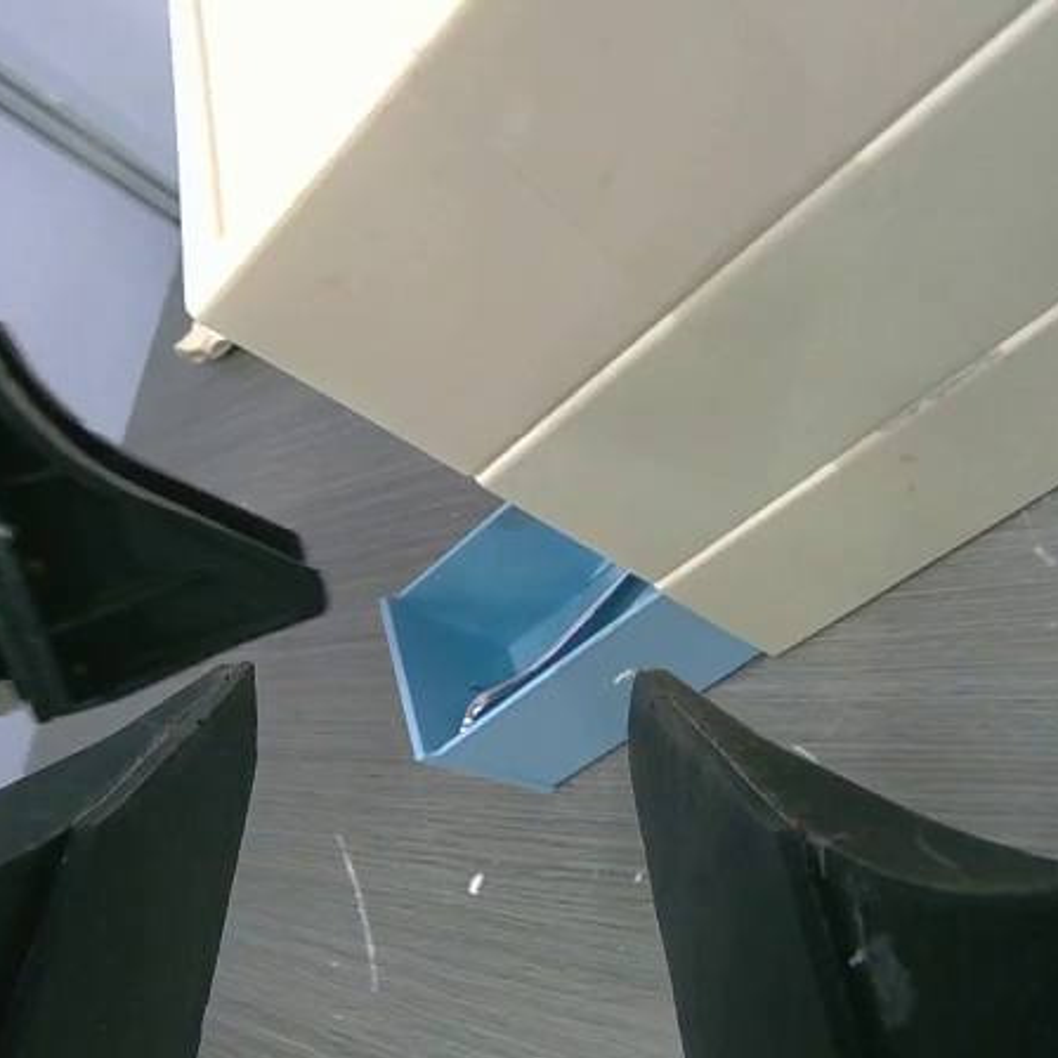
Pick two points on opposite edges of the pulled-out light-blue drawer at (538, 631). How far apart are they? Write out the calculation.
Actual span: about 9.4 cm
Edge pixels: (474, 532), (614, 748)
Span in the image = sqrt((614 - 474)^2 + (748 - 532)^2) = 257 px
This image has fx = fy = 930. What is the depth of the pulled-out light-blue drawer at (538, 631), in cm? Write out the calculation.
Depth = focal length * actual span / span in the image = 930 * 9.4 / 257 = 34.0 cm
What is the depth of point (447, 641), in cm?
37.9
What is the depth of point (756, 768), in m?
0.10
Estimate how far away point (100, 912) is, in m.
0.09
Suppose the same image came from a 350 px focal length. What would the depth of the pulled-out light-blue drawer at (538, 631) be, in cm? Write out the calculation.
Depth = focal length * actual span / span in the image = 350 * 9.4 / 257 = 12.8 cm
